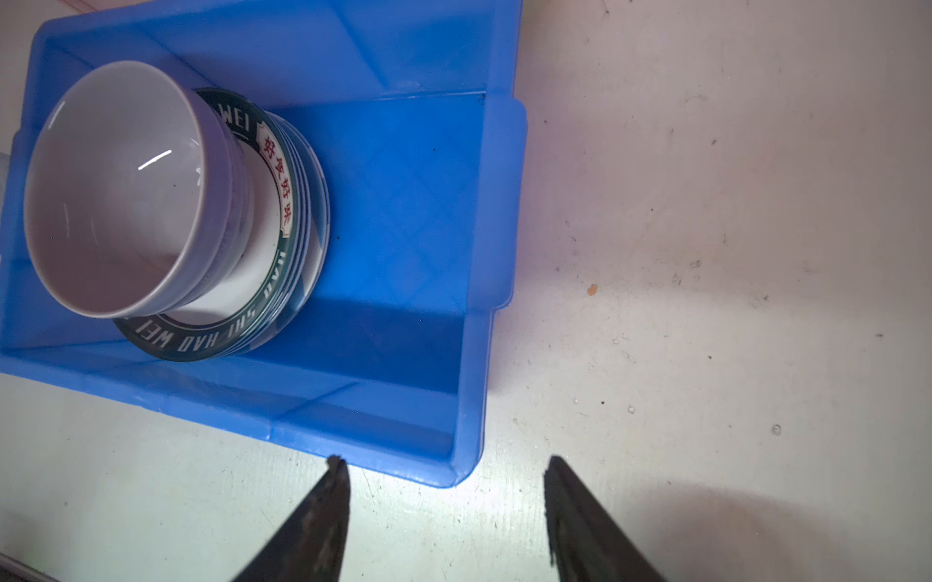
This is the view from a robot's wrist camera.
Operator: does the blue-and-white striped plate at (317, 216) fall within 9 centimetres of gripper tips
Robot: no
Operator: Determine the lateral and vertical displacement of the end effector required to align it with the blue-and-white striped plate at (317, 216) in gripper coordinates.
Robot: left 9.8 centimetres; up 2.1 centimetres
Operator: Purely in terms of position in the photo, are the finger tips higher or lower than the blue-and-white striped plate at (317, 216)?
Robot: lower
